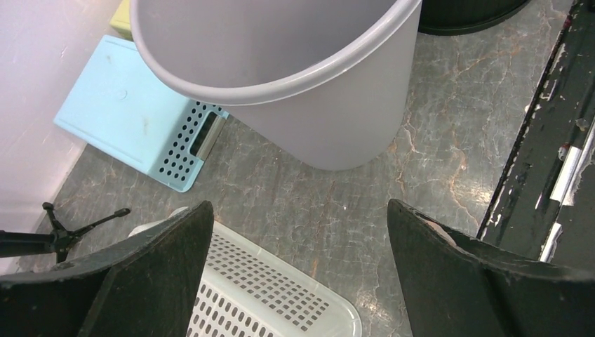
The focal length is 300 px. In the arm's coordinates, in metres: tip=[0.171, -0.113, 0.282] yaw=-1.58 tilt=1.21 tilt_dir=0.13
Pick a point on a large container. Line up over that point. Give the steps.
Large container: at (325, 80)
Going straight down, the gripper lands at: (371, 242)
Gap right in the picture: about 0.012 m, ignoring height (the point only appears left of the landing spot because of the viewpoint)
Gap up in the picture: about 0.078 m
Picture right, in the arm's axes = (cos(yaw), sin(yaw)) = (cos(-1.58), sin(-1.58)) = (-0.009, -1.000)
Picture up, in the arm's axes = (-sin(yaw), cos(yaw)) = (1.000, -0.009)
Move = gap right * picture right + gap up * picture up = 0.012 * (-0.009, -1.000) + 0.078 * (1.000, -0.009) = (0.078, -0.013) m
Goal = tip + move = (0.171, -0.113) + (0.078, -0.013) = (0.249, -0.126) m
Length of the move = sqrt(0.078^2 + (-0.013)^2) = 0.079 m
Lined up before moving (within 0.02 m)? 0.079 >= 0.02, so no
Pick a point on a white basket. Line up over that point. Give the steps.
White basket: at (261, 300)
Going straight down, the gripper lands at: (371, 242)
Gap right in the picture: about -0.112 m
Gap up in the picture: about -0.065 m
Picture right, in the arm's axes = (cos(yaw), sin(yaw)) = (cos(-1.58), sin(-1.58)) = (-0.009, -1.000)
Picture up, in the arm's axes = (-sin(yaw), cos(yaw)) = (1.000, -0.009)
Move = gap right * picture right + gap up * picture up = -0.112 * (-0.009, -1.000) + (-0.065) * (1.000, -0.009) = (-0.064, 0.113) m
Goal = tip + move = (0.171, -0.113) + (-0.064, 0.113) = (0.107, 0.000) m
Length of the move = sqrt((-0.064)^2 + 0.113^2) = 0.130 m
Lined up before moving (within 0.02 m)? 0.130 >= 0.02, so no
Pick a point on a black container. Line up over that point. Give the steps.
Black container: at (451, 17)
Going straight down, the gripper lands at: (371, 242)
Gap right in the picture: about 0.137 m
Gap up in the picture: about 0.301 m
Picture right, in the arm's axes = (cos(yaw), sin(yaw)) = (cos(-1.58), sin(-1.58)) = (-0.009, -1.000)
Picture up, in the arm's axes = (-sin(yaw), cos(yaw)) = (1.000, -0.009)
Move = gap right * picture right + gap up * picture up = 0.137 * (-0.009, -1.000) + 0.301 * (1.000, -0.009) = (0.300, -0.140) m
Goal = tip + move = (0.171, -0.113) + (0.300, -0.140) = (0.471, -0.253) m
Length of the move = sqrt(0.300^2 + (-0.140)^2) = 0.331 m
Lined up before moving (within 0.02 m)? 0.331 >= 0.02, so no
